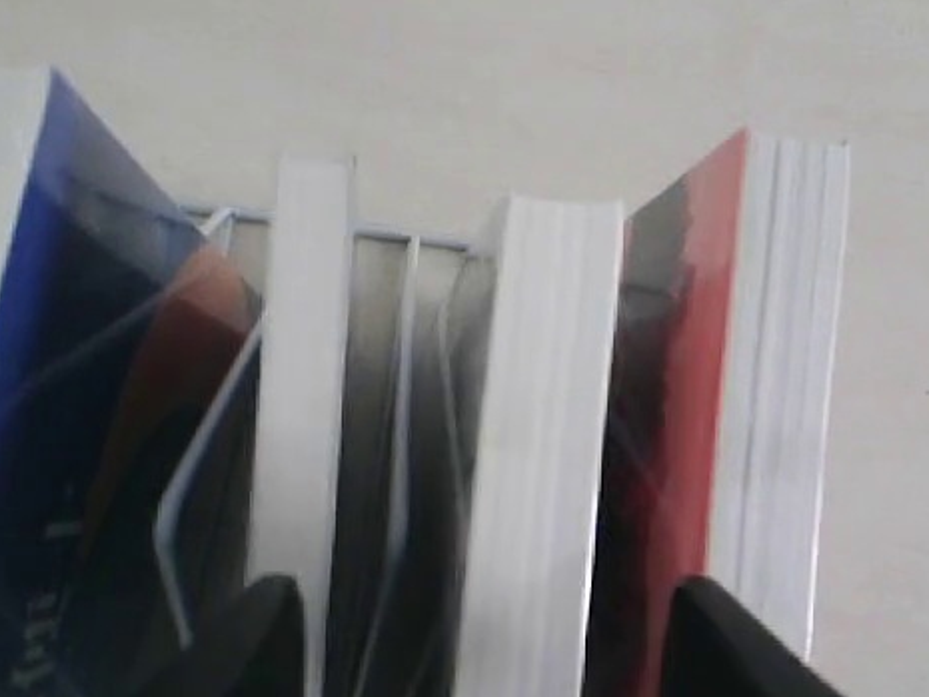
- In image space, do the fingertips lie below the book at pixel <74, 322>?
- yes
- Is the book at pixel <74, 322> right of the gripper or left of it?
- left
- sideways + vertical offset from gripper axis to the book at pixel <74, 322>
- left: 6.7 cm and up: 2.5 cm
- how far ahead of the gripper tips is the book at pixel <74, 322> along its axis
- 5.3 cm
